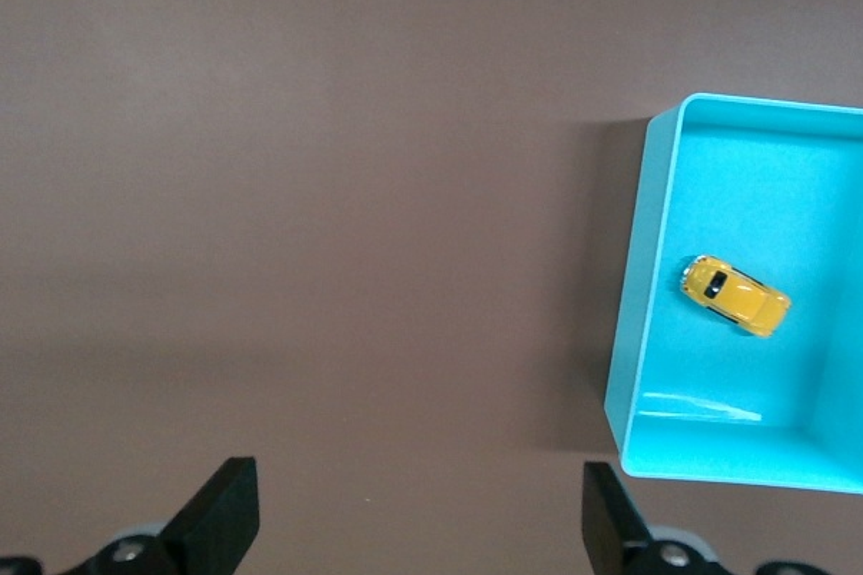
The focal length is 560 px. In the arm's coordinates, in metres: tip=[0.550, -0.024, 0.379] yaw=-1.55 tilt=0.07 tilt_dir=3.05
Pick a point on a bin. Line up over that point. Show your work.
Bin: pixel (637, 283)
Spot straight below the gripper: (449, 263)
Gap right in the image ~ 0.168 m
Gap up in the image ~ -0.013 m
Image right, in the arm's axes = (cos(yaw), sin(yaw)) = (cos(-1.55), sin(-1.55)) = (0.021, -1.000)
Image up, in the arm's axes = (-sin(yaw), cos(yaw)) = (1.000, 0.021)
Move = gap right * image right + gap up * image up = 0.168 * (0.021, -1.000) + (-0.013) * (1.000, 0.021) = (-0.009, -0.168) m
New position = tip + move = (0.550, -0.024) + (-0.009, -0.168) = (0.541, -0.192) m
Distance to move = sqrt((-0.009)**2 + (-0.168)**2) = 0.168 m
Lined up before moving (within 0.02 m)? 0.168 >= 0.02, so no
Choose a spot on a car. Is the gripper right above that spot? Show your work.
Car: pixel (734, 296)
Spot straight below the gripper: (449, 263)
Gap right in the image ~ 0.265 m
Gap up in the image ~ -0.031 m
Image right, in the arm's axes = (cos(yaw), sin(yaw)) = (cos(-1.55), sin(-1.55)) = (0.021, -1.000)
Image up, in the arm's axes = (-sin(yaw), cos(yaw)) = (1.000, 0.021)
Move = gap right * image right + gap up * image up = 0.265 * (0.021, -1.000) + (-0.031) * (1.000, 0.021) = (-0.025, -0.266) m
New position = tip + move = (0.550, -0.024) + (-0.025, -0.266) = (0.525, -0.290) m
Distance to move = sqrt((-0.025)**2 + (-0.266)**2) = 0.267 m
Lined up (within 0.02 m)? 0.267 >= 0.02, so no
